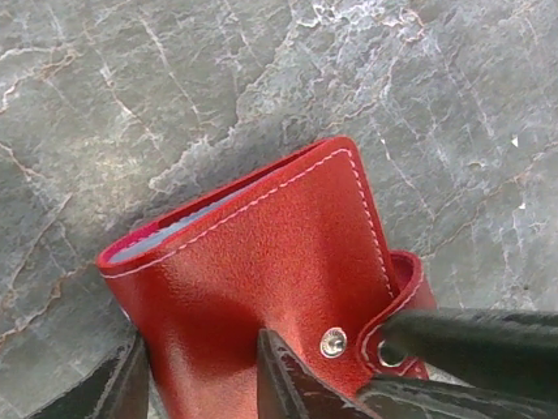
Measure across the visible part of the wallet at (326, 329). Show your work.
True span ≈ 8.0 cm
Edges: (166, 410), (423, 281)
Apparent span = √((423 - 166)² + (410 - 281)²) = 288 px
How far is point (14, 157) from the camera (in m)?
0.130
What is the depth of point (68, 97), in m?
0.132
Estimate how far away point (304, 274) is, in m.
0.147
